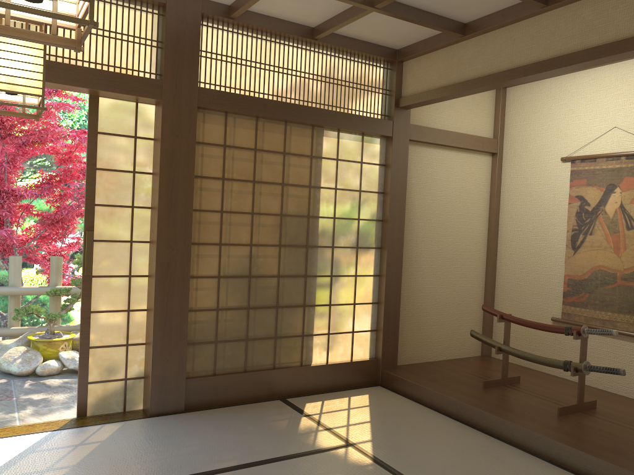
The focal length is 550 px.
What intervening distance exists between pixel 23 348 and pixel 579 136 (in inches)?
217

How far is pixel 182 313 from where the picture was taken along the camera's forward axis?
396cm

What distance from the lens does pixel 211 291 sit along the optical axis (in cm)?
417

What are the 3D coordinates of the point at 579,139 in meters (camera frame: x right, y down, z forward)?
(2.34, -0.87, 4.89)

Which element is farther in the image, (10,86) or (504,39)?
(504,39)

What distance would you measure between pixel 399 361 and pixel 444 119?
2.35 m

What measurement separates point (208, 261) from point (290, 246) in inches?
27.9

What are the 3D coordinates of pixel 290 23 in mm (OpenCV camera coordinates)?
(-211, -1681, 4303)

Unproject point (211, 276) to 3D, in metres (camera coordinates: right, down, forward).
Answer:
(-0.80, 0.29, 4.16)

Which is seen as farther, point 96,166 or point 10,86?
point 96,166

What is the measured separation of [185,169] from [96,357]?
1.47 metres

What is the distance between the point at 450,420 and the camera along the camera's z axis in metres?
4.09

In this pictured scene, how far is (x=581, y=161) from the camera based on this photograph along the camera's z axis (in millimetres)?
4849

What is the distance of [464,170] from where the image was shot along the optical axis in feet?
17.9

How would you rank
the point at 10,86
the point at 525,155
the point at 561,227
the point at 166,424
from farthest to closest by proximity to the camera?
the point at 525,155 > the point at 561,227 > the point at 166,424 > the point at 10,86

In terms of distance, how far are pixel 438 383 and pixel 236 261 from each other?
1.96 metres

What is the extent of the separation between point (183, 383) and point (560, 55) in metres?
3.39

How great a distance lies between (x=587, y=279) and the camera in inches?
188

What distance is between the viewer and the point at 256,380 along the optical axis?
434cm

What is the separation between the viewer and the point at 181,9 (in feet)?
12.7

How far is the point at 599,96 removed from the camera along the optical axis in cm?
474

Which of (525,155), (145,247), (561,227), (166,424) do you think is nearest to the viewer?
(166,424)
